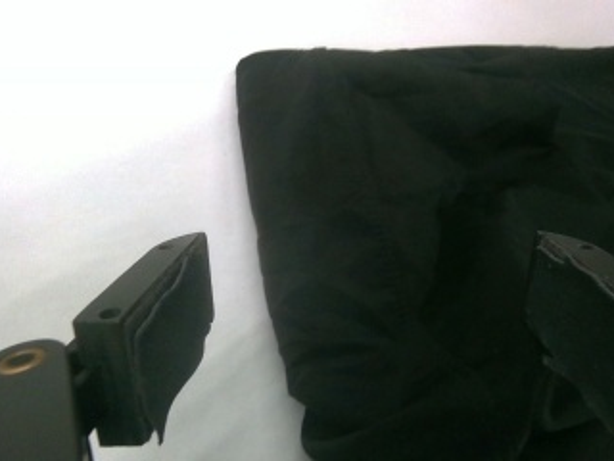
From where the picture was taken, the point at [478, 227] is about 17.0 centimetres away.
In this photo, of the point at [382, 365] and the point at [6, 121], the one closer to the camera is the point at [382, 365].
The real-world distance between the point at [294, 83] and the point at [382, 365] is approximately 12.6 centimetres.
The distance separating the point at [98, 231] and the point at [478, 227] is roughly 14.8 centimetres.
